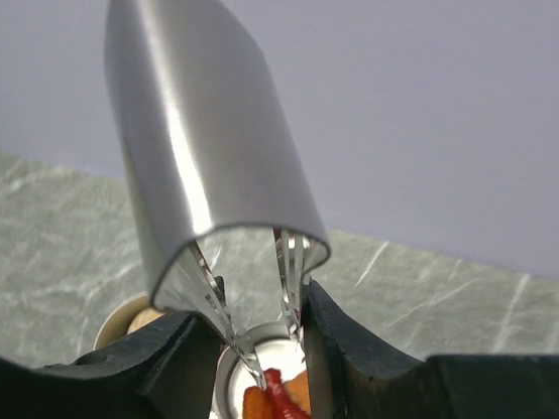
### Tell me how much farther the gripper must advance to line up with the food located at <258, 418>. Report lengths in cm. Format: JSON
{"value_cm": 1.1}

